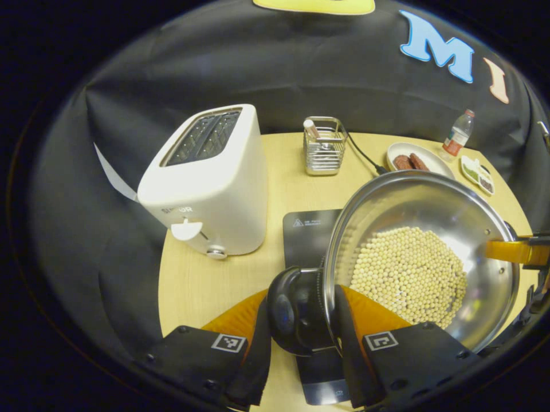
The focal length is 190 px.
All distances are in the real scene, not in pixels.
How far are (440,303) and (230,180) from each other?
29.8cm

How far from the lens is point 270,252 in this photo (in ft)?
0.948

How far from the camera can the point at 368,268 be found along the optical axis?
0.178 metres

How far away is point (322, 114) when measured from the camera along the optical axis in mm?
432

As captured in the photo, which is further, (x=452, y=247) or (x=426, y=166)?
(x=426, y=166)

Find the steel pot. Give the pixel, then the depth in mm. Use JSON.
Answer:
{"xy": [423, 257], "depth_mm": 175}

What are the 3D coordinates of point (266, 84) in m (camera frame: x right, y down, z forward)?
(-0.034, -0.332, 0.350)

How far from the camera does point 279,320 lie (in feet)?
0.331

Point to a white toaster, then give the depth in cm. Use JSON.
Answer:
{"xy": [207, 177], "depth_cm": 15.8}

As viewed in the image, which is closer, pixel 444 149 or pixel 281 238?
pixel 281 238

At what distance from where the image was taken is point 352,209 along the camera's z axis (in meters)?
0.153

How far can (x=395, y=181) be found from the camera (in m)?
0.172

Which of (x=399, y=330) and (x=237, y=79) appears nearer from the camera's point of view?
(x=399, y=330)

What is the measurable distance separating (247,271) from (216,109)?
320mm

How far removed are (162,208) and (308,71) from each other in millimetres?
434

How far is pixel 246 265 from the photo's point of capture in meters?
0.277

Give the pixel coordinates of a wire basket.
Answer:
[324,151]

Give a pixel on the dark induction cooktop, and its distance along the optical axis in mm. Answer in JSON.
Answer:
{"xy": [311, 229], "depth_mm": 251}

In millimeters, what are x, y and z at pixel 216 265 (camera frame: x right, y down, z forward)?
(-100, 111, 279)

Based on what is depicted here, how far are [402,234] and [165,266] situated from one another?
39.6 cm

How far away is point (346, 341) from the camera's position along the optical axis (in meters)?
0.063
